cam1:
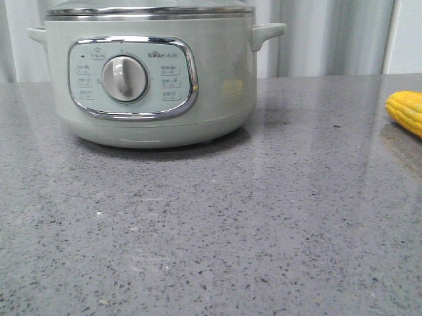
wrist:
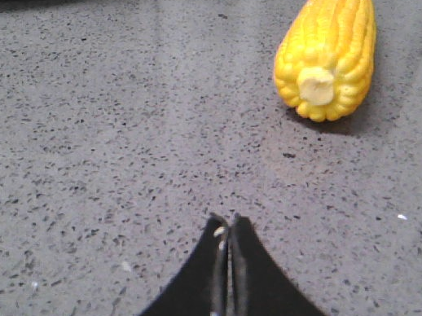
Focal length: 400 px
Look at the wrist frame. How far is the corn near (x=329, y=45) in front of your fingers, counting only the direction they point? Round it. Approximately 10 centimeters.
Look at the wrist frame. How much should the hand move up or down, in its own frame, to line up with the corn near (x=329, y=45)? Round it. Up by 4 centimeters.
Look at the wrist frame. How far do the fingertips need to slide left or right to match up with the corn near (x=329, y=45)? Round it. Right by 5 centimeters.
